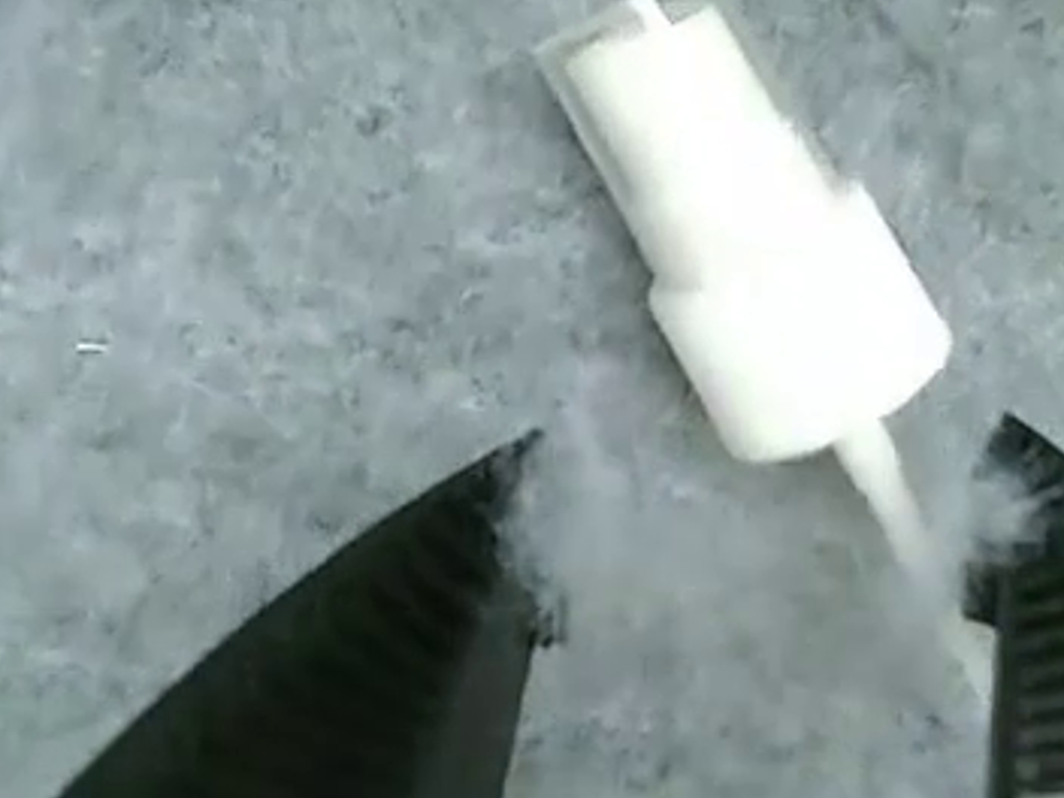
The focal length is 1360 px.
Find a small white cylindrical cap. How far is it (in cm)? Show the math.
Position in the image: (796, 315)
Edge pixels: (619, 4), (860, 430)
Size in pixels = √((860 − 619)² + (430 − 4)²) = 489 px
Actual size ≈ 4.4 cm
Depth = focal length × actual size ÷ size in pixels = 1360 × 4.4 ÷ 489 = 12.2 cm
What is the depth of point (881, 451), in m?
0.13
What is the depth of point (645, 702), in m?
0.14
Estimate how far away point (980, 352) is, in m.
0.13
